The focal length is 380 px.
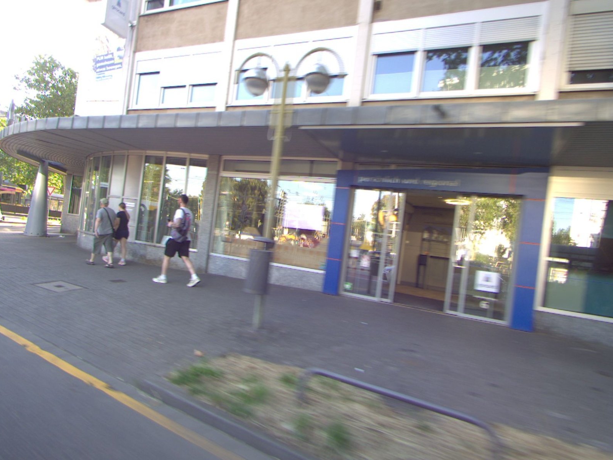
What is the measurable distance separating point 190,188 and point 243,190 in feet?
14.0

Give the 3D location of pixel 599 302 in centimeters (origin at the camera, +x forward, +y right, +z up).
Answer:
(696, 532, -126)

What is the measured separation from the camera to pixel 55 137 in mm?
10273

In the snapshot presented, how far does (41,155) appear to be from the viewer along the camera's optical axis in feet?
46.0

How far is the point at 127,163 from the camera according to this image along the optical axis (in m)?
10.9

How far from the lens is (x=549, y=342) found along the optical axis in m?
6.33

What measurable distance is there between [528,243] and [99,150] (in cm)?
1150

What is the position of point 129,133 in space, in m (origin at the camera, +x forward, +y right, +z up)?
(8.70, -4.09, 2.15)

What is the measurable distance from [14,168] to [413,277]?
64.6m

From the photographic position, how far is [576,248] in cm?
693

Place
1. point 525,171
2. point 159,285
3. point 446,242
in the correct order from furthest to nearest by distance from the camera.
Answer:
point 446,242
point 159,285
point 525,171

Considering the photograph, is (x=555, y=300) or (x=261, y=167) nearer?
(x=555, y=300)

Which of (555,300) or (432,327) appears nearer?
(432,327)

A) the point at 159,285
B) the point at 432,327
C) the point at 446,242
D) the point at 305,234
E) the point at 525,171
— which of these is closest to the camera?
the point at 432,327

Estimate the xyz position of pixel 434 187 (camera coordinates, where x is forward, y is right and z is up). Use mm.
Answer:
(7642, 2558, 820)

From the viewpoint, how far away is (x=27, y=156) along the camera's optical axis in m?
14.5

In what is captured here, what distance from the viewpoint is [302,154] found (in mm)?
8574

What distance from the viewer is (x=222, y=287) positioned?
823 cm

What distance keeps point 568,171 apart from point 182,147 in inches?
324

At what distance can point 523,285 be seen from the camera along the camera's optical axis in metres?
6.94

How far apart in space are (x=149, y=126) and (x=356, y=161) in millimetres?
4470

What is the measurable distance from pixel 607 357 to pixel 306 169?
22.4 feet

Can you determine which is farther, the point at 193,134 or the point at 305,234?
the point at 305,234
